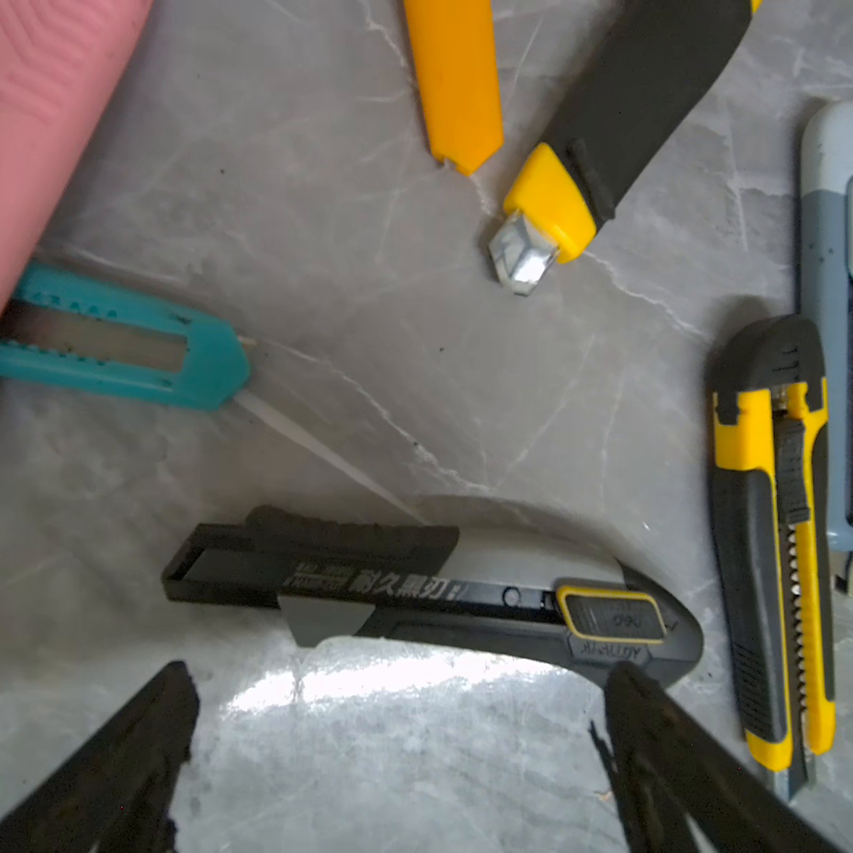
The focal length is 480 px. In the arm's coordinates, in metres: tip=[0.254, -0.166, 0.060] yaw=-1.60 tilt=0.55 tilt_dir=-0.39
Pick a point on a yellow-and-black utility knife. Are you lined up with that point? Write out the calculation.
Yellow-and-black utility knife: at (768, 484)
Spot straight below the gripper: (368, 622)
Gap right in the image: about 0.130 m
Gap up in the image: about 0.034 m
Image right, in the arm's axes = (cos(yaw), sin(yaw)) = (cos(-1.60), sin(-1.60)) = (-0.029, -1.000)
Image up, in the arm's axes = (-sin(yaw), cos(yaw)) = (1.000, -0.029)
Move = gap right * image right + gap up * image up = 0.130 * (-0.029, -1.000) + 0.034 * (1.000, -0.029) = (0.030, -0.131) m
New position = tip + move = (0.254, -0.166) + (0.030, -0.131) = (0.284, -0.297) m
Distance to move = sqrt(0.030^2 + (-0.131)^2) = 0.134 m
Lined up (within 0.02 m)? 0.134 >= 0.02, so no
